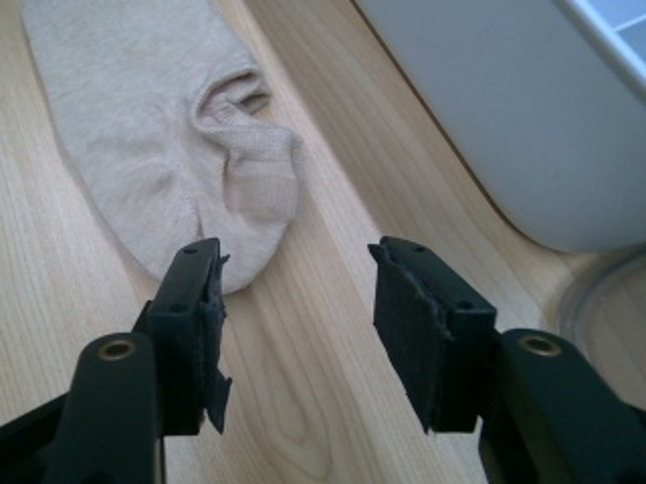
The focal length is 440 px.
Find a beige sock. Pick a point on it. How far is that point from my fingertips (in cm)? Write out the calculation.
Where the fingertips would meet: at (296, 267), depth ≈ 11.2 cm
Beige sock: at (156, 89), depth ≈ 18.9 cm
Ahead = object depth - fingertip depth = 18.9 - 11.2 = 7.7 cm
Right of the fingertips ≈ -5.4 cm
Down from the fingertips ≈ -7.2 cm
Total distance = sqrt(ahead^2 + right^2 + down^2) = sqrt(7.7^2 + (-5.4)^2 + (-7.2)^2) = 11.8 cm
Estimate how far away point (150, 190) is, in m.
0.175
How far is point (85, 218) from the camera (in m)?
0.173
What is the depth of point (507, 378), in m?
0.062
